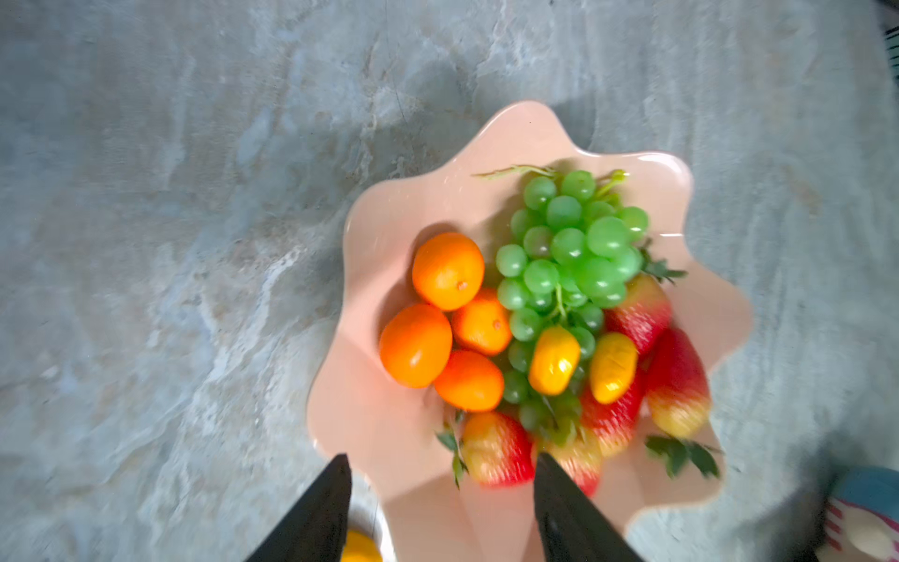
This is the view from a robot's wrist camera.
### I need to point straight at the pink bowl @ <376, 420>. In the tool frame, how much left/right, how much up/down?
left: 4 centimetres; down: 5 centimetres

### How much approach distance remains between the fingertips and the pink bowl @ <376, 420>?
6 centimetres

